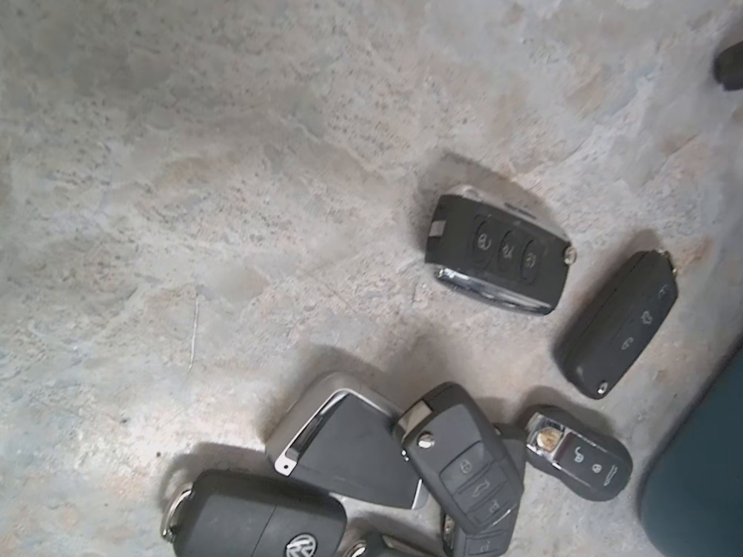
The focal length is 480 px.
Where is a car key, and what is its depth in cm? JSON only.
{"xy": [252, 526], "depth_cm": 16.9}
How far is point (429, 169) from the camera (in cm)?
17.1
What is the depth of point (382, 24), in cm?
15.0
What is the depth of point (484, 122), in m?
0.17
